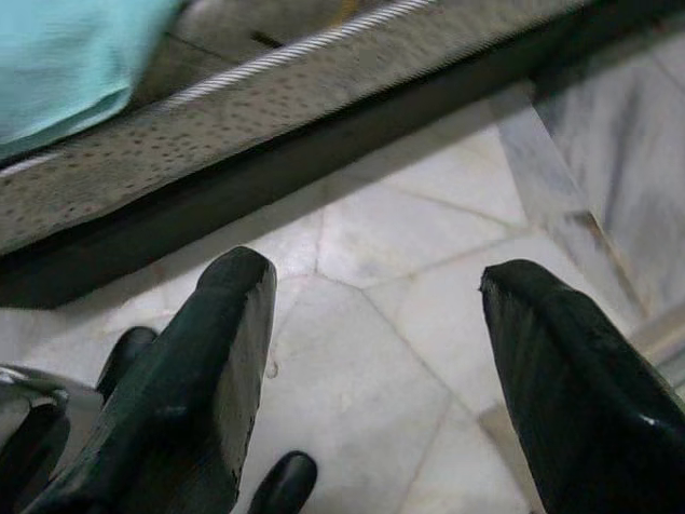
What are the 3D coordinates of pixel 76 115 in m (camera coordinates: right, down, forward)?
(-0.180, -0.096, 0.296)

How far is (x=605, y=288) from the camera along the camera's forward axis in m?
0.725

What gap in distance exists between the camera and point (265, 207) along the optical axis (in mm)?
695

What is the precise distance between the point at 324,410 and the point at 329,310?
0.147 meters

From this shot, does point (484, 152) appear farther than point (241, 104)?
Yes

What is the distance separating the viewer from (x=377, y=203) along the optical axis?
715 millimetres

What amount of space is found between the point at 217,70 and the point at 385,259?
43.1cm

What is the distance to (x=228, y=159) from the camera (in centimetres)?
48.3

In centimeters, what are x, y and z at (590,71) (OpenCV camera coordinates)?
(45.9, -34.2, 80.9)

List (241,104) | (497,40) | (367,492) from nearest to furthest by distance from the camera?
(241,104) → (497,40) → (367,492)

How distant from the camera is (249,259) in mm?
91

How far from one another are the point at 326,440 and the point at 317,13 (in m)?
0.549

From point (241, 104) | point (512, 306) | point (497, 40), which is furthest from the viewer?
point (497, 40)

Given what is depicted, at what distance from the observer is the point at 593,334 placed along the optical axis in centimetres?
6.7

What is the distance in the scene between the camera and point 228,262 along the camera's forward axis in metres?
0.087

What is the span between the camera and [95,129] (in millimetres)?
313

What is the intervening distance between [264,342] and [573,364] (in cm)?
5.8

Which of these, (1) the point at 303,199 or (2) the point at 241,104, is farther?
(1) the point at 303,199

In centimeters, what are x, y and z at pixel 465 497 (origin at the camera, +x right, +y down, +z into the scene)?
(17.8, 34.6, 63.9)

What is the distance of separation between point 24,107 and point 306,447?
54.0 centimetres

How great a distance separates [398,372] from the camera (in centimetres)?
66.5

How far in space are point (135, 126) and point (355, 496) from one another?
1.841 ft

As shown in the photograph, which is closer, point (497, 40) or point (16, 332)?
point (497, 40)
